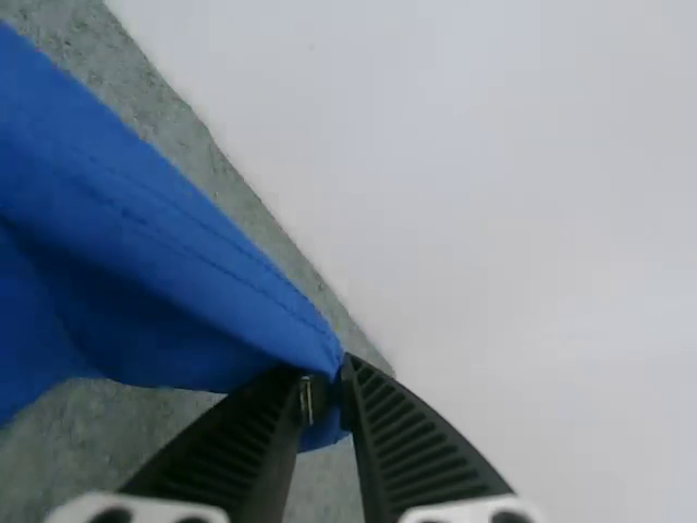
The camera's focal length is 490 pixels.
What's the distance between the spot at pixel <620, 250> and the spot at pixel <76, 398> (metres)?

0.473m

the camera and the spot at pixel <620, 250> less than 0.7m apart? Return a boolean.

true

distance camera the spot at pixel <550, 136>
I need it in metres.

0.432m

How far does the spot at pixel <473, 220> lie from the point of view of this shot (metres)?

0.511m

